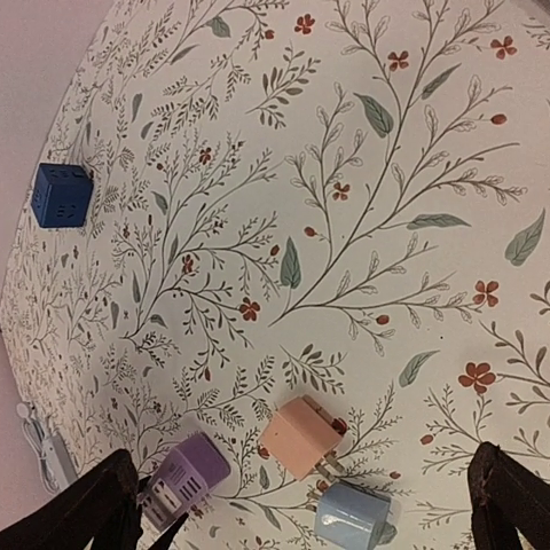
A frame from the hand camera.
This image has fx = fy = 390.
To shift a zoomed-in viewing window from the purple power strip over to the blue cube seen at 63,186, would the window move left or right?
left

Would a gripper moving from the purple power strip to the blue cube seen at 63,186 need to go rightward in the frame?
no

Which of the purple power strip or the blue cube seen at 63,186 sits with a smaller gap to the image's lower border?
the purple power strip

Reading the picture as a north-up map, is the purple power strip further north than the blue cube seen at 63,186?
no

